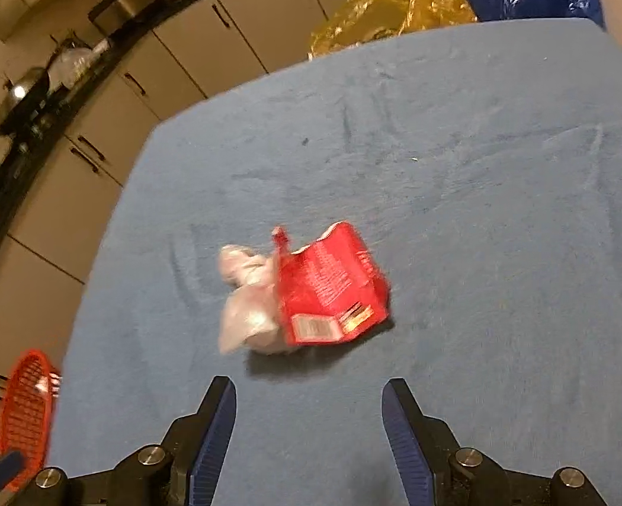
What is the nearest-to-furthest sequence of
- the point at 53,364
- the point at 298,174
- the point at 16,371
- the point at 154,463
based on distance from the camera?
the point at 154,463
the point at 298,174
the point at 16,371
the point at 53,364

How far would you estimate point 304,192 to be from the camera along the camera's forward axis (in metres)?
0.320

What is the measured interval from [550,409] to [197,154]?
0.447 m

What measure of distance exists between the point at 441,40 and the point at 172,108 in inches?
54.84

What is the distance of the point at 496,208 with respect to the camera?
0.236 m

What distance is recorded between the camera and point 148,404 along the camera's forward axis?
0.876ft

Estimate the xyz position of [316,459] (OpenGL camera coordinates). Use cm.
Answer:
(0.3, -12.4, -19.5)

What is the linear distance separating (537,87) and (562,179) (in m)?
0.124

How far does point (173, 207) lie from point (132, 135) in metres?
1.075

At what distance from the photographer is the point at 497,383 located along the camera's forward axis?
0.584ft

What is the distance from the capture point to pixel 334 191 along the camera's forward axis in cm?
30.6

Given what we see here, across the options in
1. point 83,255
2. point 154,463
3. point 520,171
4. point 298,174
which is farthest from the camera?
point 83,255

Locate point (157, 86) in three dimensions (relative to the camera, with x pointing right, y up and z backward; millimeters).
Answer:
(-660, 742, -1376)

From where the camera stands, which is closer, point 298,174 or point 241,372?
point 241,372

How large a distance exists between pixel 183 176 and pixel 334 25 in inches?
28.08

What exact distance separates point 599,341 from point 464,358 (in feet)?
0.292

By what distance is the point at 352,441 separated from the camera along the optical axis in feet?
0.635

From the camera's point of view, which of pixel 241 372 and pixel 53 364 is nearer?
pixel 241 372

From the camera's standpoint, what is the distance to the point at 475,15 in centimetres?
58.5

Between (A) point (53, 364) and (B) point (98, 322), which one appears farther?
(A) point (53, 364)

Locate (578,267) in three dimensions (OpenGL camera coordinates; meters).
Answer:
(0.173, -0.004, -0.189)

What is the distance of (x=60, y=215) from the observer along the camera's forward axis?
0.923 m

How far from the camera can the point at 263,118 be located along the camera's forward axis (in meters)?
0.418
